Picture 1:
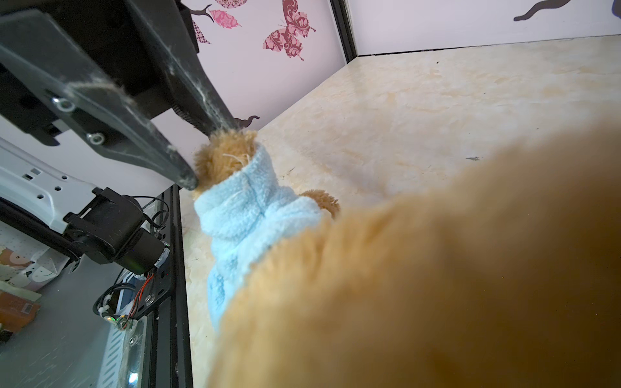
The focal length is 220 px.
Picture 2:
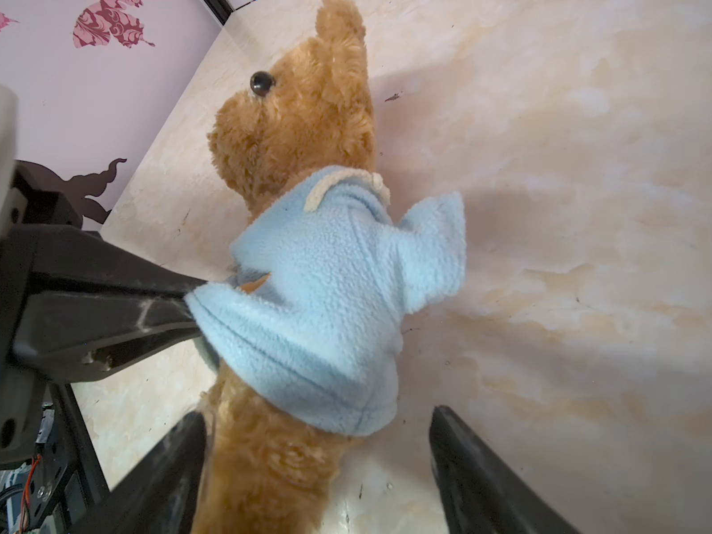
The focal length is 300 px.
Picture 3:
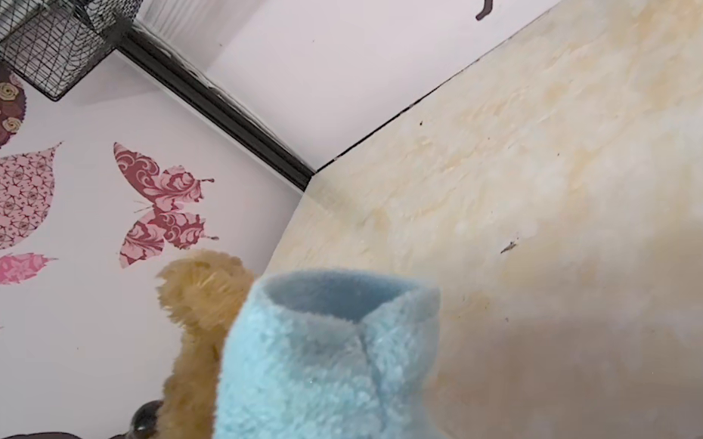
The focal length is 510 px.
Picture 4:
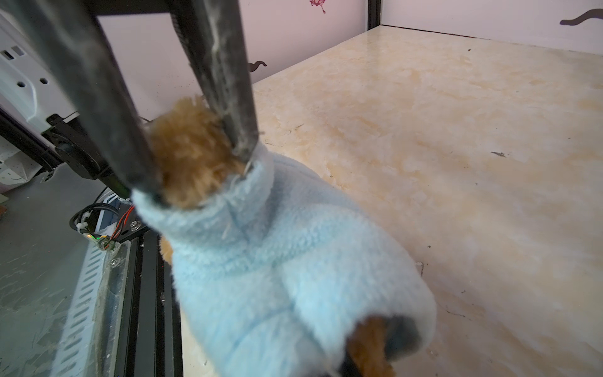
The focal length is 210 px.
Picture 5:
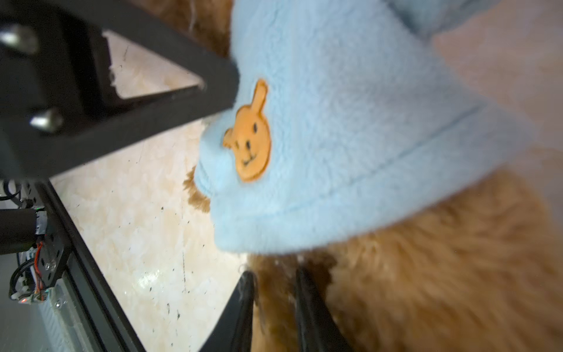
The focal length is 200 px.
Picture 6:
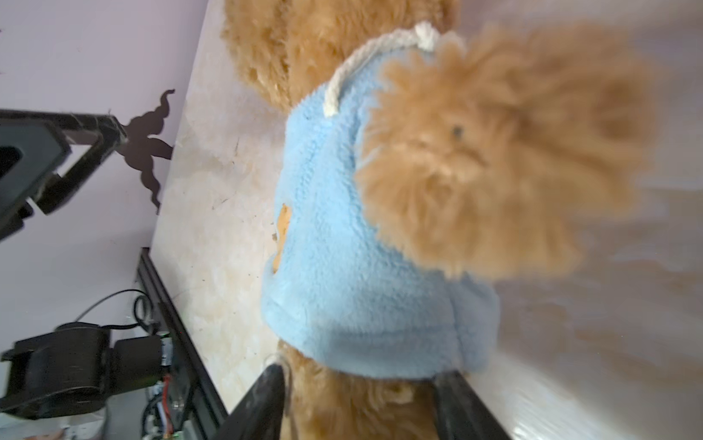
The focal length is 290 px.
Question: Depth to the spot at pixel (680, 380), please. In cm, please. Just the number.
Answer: 10.0

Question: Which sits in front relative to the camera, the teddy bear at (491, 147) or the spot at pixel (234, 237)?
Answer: teddy bear at (491, 147)

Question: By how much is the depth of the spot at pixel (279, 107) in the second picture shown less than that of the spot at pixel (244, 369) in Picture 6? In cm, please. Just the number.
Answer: 13.4

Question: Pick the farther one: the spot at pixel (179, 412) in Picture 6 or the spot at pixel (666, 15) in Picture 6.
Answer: spot at pixel (179, 412) in Picture 6

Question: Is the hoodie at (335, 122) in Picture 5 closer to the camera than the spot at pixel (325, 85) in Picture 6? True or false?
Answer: True.

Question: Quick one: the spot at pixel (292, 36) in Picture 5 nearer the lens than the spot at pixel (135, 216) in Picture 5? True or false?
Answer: True.

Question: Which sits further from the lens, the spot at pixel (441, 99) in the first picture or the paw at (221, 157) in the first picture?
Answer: spot at pixel (441, 99) in the first picture

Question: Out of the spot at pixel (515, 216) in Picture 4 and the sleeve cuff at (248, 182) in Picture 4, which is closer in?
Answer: sleeve cuff at (248, 182) in Picture 4

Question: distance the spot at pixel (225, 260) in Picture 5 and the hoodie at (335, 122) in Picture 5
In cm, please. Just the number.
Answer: 15.5

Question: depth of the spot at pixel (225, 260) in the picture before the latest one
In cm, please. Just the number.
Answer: 16.9

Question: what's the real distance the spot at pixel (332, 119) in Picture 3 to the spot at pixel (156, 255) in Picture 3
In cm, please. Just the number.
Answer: 32.9

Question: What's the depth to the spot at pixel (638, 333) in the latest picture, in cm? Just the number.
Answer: 10.7

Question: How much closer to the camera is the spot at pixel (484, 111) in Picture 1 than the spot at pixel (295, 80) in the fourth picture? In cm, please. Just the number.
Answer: 22.9

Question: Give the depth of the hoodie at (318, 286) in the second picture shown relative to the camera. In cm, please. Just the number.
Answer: 10.9

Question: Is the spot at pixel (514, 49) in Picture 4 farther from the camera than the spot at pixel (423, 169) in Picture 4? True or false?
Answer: True.

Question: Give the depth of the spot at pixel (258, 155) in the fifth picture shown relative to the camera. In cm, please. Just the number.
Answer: 7.7

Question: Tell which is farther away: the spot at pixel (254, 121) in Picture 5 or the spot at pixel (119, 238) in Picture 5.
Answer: spot at pixel (119, 238) in Picture 5

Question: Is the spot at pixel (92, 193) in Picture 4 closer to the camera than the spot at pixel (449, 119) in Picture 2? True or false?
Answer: False.

